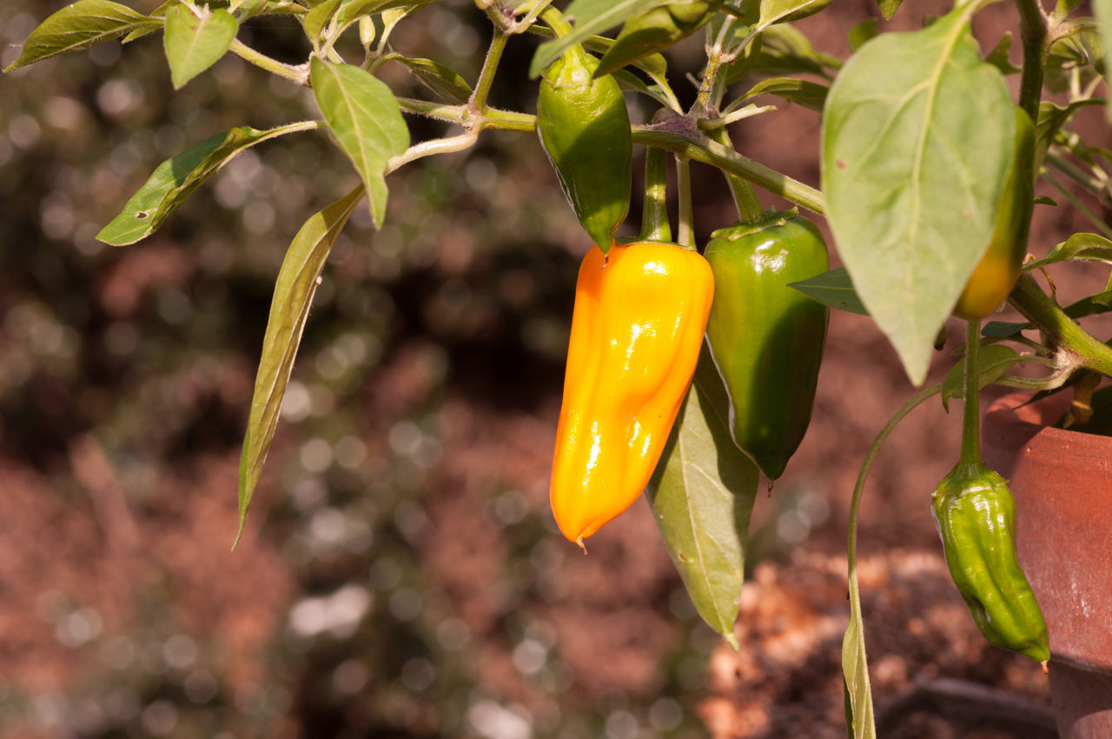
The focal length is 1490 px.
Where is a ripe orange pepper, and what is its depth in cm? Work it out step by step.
Location: (624, 376)
Endpoints: (577, 542), (662, 243)
Apparent size = sqrt((662 - 577)^2 + (542 - 243)^2) = 311 px
Real size: about 8.3 cm
Depth = focal length * real size / apparent size = 1490 * 8.3 / 311 = 39.8 cm
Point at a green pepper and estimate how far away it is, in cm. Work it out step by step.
Location: (767, 330)
Endpoints: (767, 215), (770, 477)
Apparent size = sqrt((770 - 767)^2 + (477 - 215)^2) = 262 px
Real size: about 6.9 cm
Depth = focal length * real size / apparent size = 1490 * 6.9 / 262 = 39.2 cm
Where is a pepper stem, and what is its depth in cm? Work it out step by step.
Location: (971, 400)
Endpoints: (969, 467), (973, 321)
Apparent size = sqrt((973 - 969)^2 + (467 - 321)^2) = 146 px
Real size: about 3.6 cm
Depth = focal length * real size / apparent size = 1490 * 3.6 / 146 = 36.7 cm
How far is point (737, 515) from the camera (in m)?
0.414
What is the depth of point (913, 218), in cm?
28.2
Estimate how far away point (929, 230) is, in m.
0.280
